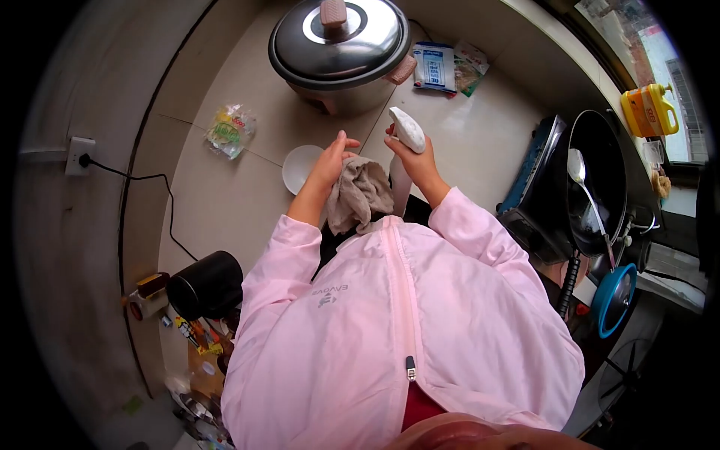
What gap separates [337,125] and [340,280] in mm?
412

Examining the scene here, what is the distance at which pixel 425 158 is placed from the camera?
0.358m

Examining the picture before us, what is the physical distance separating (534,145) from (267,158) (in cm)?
75.9

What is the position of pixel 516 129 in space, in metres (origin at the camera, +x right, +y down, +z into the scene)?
(0.441, -0.264, 0.524)

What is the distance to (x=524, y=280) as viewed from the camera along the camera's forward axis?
26.3cm

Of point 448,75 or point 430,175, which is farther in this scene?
point 448,75

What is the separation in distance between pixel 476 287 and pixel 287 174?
1.516 ft

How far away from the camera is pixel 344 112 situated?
0.483 m

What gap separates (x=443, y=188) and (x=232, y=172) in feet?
1.826

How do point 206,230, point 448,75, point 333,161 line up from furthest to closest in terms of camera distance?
point 206,230
point 448,75
point 333,161

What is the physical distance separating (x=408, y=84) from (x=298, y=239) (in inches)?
19.18

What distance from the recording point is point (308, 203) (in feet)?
1.127

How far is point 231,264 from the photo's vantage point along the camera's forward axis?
60.2 centimetres

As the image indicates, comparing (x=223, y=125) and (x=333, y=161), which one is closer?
(x=333, y=161)

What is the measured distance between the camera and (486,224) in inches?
13.27

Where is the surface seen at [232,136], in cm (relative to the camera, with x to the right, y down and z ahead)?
(-36.7, -23.2, 53.2)

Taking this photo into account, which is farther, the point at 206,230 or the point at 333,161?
the point at 206,230

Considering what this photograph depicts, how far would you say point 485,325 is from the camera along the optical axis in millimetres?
179

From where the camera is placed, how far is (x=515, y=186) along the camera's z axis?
0.515m

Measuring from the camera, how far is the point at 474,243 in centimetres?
32.4

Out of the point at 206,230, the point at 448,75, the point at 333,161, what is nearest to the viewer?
the point at 333,161

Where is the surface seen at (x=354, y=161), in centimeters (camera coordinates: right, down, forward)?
(-1.6, -9.4, 36.4)

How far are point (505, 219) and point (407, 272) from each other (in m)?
0.431
